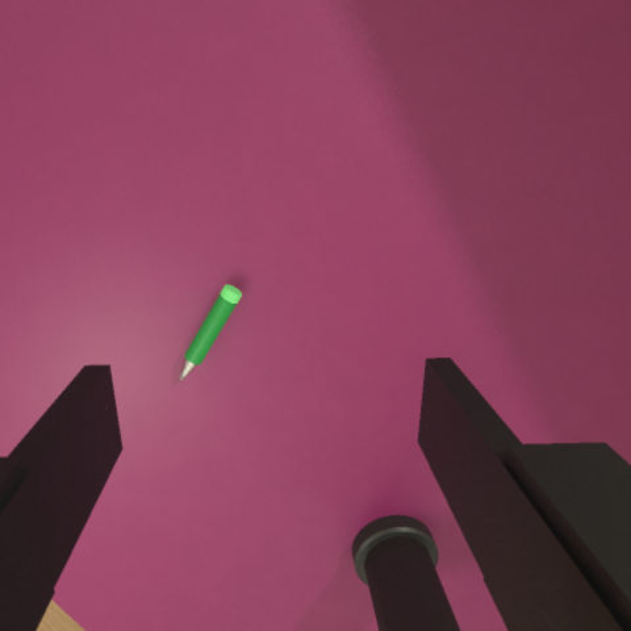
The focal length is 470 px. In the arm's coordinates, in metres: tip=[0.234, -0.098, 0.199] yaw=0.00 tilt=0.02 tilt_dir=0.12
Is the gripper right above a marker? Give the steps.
Marker: pixel (210, 329)
Going straight down, the gripper lands at: (265, 222)
Offset right in the image ≈ -0.049 m
Offset up in the image ≈ -0.087 m
Image right, in the arm's axes = (cos(yaw), sin(yaw)) = (cos(0.00), sin(0.00)) = (1.000, 0.000)
Image up, in the arm's axes = (-sin(yaw), cos(yaw)) = (0.000, 1.000)
Move = offset right × image right + offset up × image up = -0.049 × (1.000, 0.000) + (-0.087) × (0.000, 1.000) = (-0.049, -0.087) m
New position = tip + move = (0.234, -0.098) + (-0.049, -0.087) = (0.185, -0.185) m
Distance to move = √((-0.049)² + (-0.087)²) = 0.100 m
Lined up (within 0.02 m)? 0.100 ≥ 0.02, so no
